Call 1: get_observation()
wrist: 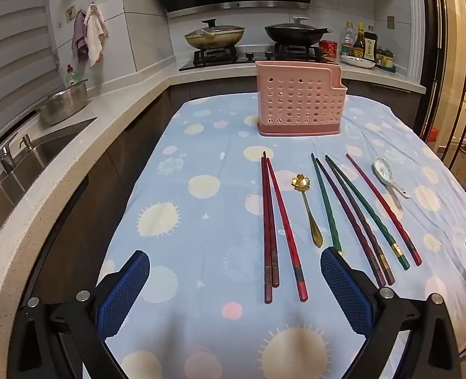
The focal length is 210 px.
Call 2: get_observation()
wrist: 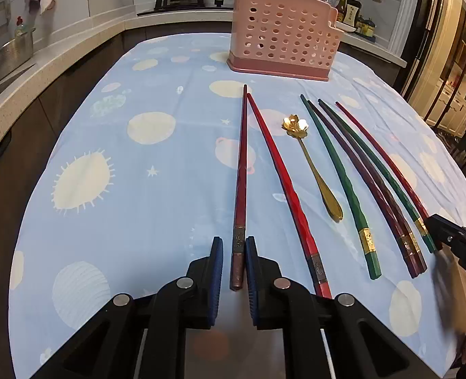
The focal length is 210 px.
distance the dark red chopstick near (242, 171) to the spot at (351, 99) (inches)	10.4
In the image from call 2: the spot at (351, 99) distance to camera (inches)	11.3
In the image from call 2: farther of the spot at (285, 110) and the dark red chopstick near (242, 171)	spot at (285, 110)
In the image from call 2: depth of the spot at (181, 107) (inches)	8.5
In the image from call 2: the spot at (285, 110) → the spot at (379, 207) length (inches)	5.9
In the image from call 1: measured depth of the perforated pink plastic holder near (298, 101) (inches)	14.4
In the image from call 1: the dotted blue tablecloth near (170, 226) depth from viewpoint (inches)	10.5
